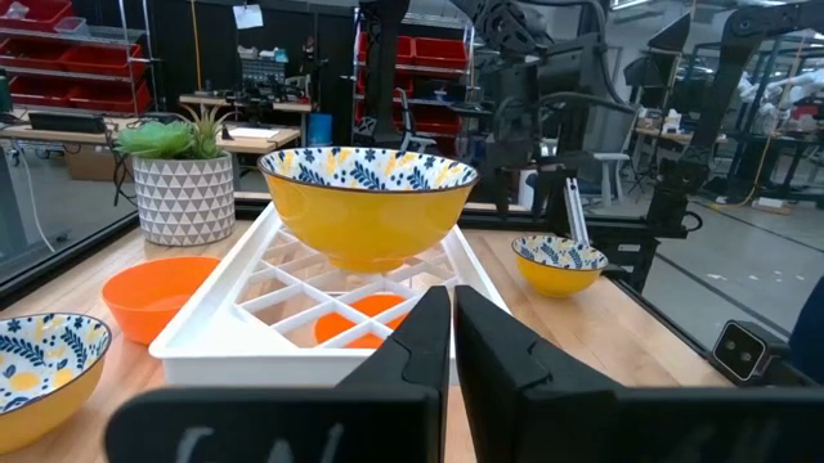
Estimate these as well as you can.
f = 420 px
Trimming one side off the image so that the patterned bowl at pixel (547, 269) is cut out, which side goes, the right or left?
right
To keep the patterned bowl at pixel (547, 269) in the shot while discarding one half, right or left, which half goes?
left
